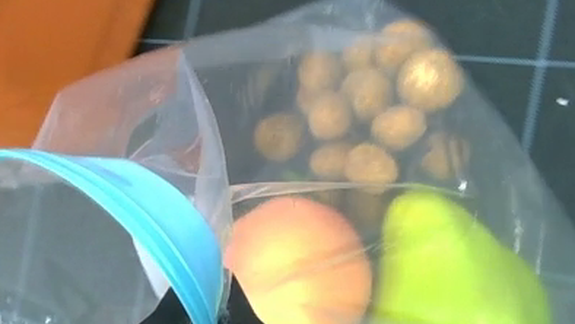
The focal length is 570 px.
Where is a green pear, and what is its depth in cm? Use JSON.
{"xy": [463, 311], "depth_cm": 28.2}
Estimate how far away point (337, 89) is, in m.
0.335
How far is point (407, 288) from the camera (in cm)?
28.9
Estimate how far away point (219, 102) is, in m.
0.350
